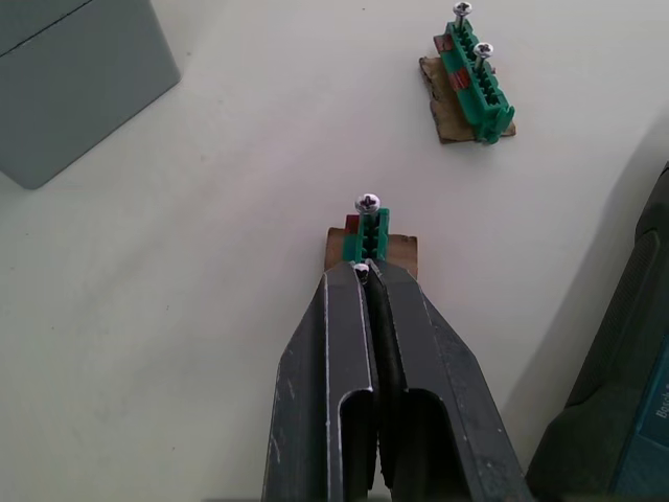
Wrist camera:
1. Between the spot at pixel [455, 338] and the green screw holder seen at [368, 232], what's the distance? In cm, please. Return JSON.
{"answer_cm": 5.0}
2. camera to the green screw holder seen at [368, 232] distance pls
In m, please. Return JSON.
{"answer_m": 0.114}
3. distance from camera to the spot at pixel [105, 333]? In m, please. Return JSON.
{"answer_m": 0.121}
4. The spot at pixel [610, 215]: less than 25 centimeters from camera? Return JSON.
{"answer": true}
